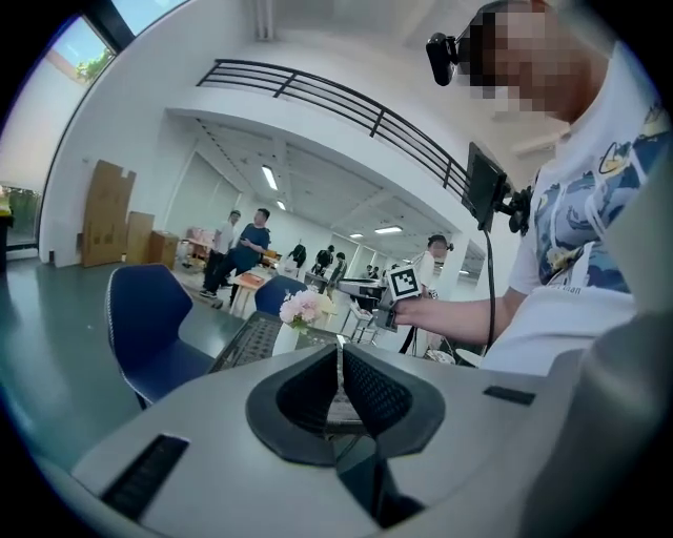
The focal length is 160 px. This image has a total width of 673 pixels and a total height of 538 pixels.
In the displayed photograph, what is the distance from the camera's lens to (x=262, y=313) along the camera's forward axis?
2.870 feet

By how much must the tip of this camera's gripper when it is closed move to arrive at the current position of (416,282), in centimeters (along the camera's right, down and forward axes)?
(16.4, -2.2, 21.7)

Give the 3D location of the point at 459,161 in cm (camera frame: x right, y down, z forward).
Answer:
(244.5, -216.6, 240.5)

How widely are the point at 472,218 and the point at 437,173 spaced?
1078 mm

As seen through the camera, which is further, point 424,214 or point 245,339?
point 424,214

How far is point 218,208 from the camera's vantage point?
4.309 m

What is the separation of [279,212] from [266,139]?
12.960 ft

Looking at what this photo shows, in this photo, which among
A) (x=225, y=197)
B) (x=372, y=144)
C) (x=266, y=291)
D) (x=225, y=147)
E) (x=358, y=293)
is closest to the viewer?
(x=358, y=293)

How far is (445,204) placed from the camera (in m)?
2.229

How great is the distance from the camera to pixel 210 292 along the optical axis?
227.1 centimetres

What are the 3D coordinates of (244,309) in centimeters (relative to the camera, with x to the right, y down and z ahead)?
(-151.4, 67.6, 230.7)

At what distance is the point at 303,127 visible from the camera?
5.207 feet

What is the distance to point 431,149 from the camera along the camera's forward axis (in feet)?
7.173

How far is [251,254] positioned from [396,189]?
2406 millimetres

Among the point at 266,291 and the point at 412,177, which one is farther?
the point at 412,177

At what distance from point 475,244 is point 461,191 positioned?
1.100 m

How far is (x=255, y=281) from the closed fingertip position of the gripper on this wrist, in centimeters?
211.6

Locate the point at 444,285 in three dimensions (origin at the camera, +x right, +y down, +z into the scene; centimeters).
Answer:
(189.6, 31.7, 253.8)

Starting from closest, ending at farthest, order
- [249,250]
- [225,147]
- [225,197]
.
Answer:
[249,250] < [225,147] < [225,197]

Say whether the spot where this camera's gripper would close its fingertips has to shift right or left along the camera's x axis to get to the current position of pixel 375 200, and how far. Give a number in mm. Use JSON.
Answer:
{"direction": "right", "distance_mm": 745}

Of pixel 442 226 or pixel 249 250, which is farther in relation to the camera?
pixel 442 226

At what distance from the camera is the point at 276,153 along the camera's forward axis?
7.624 feet

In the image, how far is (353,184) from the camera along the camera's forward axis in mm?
2928

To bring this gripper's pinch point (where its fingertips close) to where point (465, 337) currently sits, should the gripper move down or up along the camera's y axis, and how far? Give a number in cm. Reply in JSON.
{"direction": "down", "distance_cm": 11.9}

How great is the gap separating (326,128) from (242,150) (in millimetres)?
2467

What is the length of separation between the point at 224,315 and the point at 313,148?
249.0cm

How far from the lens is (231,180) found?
4.202m
